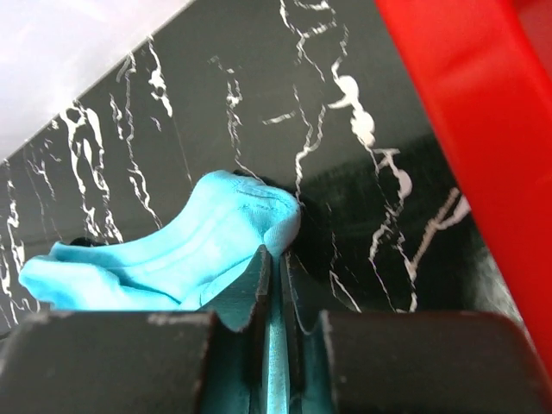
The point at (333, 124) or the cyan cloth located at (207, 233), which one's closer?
the point at (333, 124)

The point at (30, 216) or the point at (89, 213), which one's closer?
the point at (89, 213)

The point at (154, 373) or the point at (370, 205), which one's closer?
the point at (154, 373)

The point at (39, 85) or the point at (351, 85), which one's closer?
the point at (351, 85)

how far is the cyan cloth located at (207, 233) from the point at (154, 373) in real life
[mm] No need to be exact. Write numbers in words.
one hundred thirty-six millimetres

